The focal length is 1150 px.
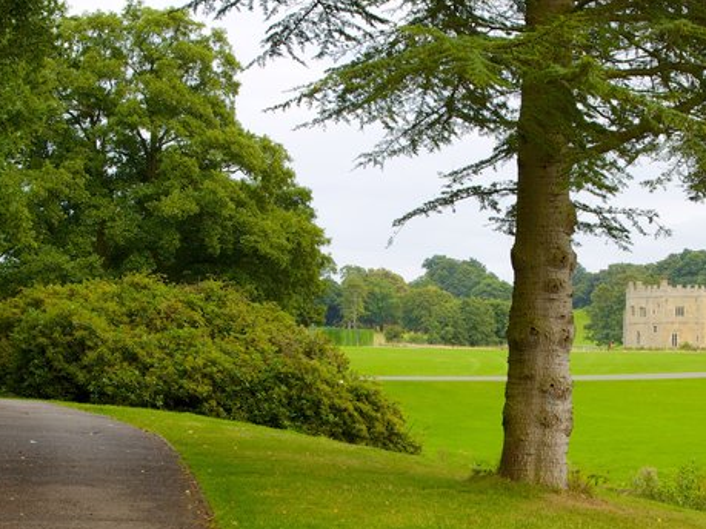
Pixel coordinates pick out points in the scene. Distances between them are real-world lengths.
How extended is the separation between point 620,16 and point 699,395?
39283 millimetres

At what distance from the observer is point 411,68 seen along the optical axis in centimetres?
901

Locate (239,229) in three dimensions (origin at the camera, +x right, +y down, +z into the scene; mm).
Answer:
(-3632, -1105, 37068)

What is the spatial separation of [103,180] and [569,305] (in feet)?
94.8

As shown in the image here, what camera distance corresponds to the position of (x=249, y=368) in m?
24.3

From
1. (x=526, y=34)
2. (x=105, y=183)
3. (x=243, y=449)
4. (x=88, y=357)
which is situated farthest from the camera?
(x=105, y=183)

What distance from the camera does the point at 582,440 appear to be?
108 feet

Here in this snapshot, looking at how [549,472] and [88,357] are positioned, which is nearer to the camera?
[549,472]

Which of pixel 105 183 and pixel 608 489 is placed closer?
pixel 608 489

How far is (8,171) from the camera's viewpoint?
32011 millimetres

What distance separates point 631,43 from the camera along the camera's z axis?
10.1 meters

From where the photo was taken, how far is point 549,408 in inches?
467

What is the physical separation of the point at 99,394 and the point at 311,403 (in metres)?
4.72

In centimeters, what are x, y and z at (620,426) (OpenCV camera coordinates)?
(855, 518, 3656)

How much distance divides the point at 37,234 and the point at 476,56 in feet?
95.9

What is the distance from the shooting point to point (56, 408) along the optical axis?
22095mm

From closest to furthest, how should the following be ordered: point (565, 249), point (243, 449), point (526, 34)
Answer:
1. point (526, 34)
2. point (565, 249)
3. point (243, 449)

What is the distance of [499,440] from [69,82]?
17997 mm

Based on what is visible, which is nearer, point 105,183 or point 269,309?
point 269,309

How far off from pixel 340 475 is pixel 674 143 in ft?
18.7

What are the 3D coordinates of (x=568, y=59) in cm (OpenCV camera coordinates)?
(177, -168, 941)

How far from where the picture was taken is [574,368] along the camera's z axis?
227ft

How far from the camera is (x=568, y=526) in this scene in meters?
10.1
